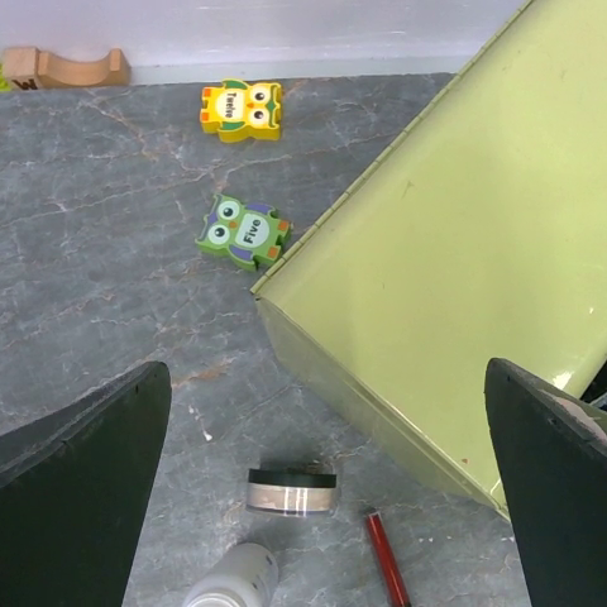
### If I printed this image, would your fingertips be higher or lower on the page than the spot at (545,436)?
higher

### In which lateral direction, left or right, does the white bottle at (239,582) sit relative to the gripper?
left

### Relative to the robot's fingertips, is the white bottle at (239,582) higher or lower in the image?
lower

